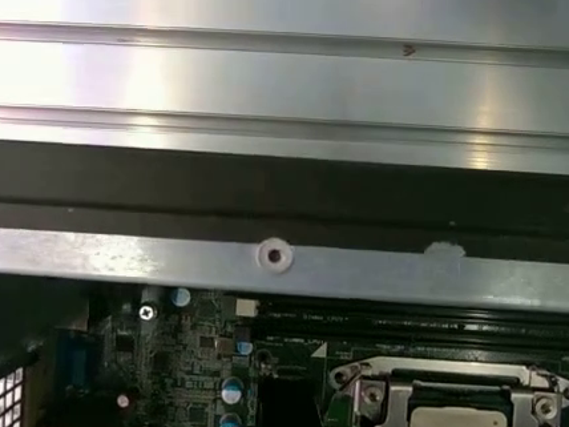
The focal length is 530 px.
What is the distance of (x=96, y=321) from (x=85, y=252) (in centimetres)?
15.9

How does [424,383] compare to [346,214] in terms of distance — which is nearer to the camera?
[346,214]

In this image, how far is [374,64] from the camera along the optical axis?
0.252 metres

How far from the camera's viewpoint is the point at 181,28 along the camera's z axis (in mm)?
243

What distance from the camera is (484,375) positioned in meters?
0.221

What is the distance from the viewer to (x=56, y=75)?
0.793 ft

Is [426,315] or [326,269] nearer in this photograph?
[326,269]

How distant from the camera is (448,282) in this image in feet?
0.240

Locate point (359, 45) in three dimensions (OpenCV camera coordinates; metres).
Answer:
(0.036, -0.080, 0.252)

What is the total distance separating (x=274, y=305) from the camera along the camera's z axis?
218 mm

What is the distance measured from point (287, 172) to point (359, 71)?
194 mm

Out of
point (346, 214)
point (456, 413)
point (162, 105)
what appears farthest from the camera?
point (162, 105)

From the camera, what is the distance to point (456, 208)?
7.2 cm

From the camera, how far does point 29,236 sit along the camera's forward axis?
7.1 cm

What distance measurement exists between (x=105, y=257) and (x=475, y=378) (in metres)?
0.191

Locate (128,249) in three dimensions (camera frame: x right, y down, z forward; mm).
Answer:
(-21, 5, 71)

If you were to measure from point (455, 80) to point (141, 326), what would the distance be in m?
0.182
